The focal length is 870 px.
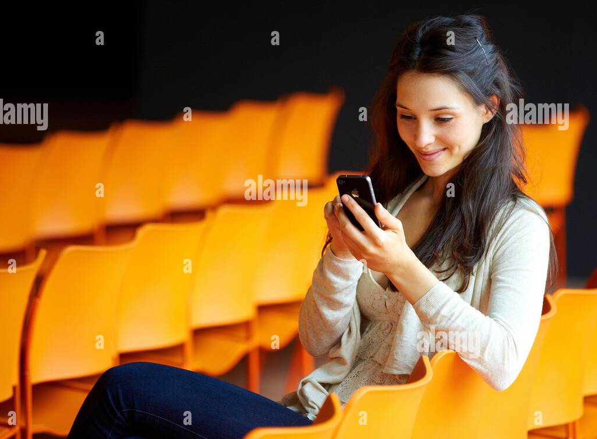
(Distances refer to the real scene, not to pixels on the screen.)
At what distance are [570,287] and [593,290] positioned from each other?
3.24 m

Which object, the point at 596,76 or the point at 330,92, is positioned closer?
the point at 596,76

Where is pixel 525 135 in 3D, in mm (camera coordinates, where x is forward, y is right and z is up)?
(5141, 1328, 492)

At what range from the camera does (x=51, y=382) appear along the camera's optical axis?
307cm

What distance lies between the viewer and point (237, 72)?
8.17m

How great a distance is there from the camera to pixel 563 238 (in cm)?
569

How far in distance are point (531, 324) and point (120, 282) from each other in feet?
5.16

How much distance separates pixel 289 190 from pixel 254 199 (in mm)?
1138

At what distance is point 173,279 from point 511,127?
154 cm

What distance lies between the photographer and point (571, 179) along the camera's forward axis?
5.47 meters

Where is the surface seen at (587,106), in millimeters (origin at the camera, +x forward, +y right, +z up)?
(5788, 1895, 741)

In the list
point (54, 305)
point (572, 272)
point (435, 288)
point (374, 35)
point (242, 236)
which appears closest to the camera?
point (435, 288)

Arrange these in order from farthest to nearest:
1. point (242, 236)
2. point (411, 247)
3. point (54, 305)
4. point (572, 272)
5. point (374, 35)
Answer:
point (374, 35), point (572, 272), point (242, 236), point (54, 305), point (411, 247)

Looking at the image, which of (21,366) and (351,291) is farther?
(21,366)

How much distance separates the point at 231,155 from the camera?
6200mm

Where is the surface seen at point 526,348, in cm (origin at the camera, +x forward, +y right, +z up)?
(189, 49, -28)

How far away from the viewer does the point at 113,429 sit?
6.49 feet

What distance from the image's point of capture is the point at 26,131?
11.0 meters

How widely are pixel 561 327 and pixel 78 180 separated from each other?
2994mm

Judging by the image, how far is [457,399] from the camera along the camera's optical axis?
77.0 inches

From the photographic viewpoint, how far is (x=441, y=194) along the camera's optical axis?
2229 millimetres

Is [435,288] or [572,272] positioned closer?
[435,288]

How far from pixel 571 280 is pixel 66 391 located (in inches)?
146
